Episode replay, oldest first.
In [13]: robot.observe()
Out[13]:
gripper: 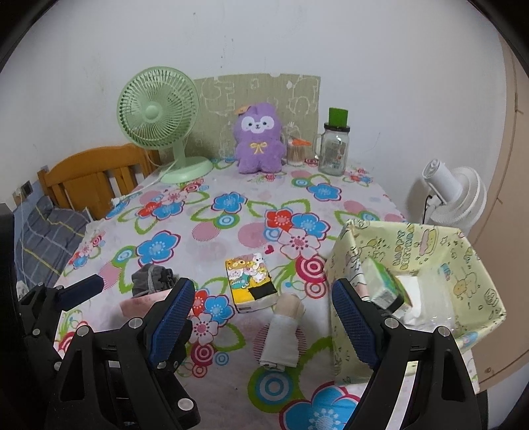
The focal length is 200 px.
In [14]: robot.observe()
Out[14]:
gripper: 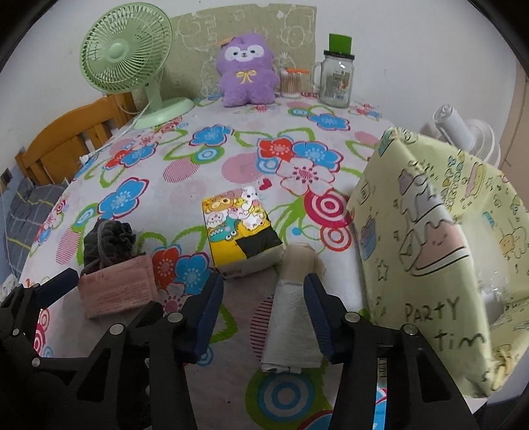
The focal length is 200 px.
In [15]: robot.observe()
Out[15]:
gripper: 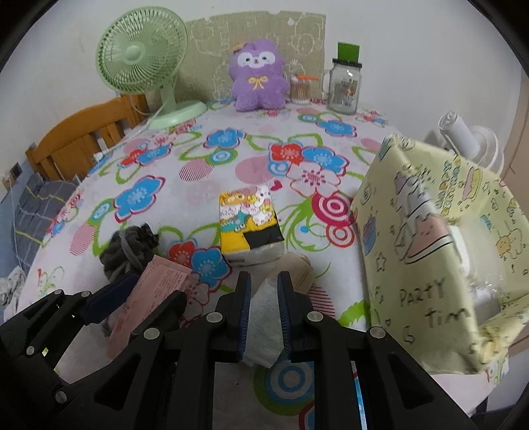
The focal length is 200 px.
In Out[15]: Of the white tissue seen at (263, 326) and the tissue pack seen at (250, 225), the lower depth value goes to the white tissue.
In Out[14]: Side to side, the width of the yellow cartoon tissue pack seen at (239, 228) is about 1.9 inches.
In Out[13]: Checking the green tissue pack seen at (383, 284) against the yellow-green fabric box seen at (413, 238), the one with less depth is the green tissue pack.
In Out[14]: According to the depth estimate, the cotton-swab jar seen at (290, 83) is 16.1 inches from the camera.
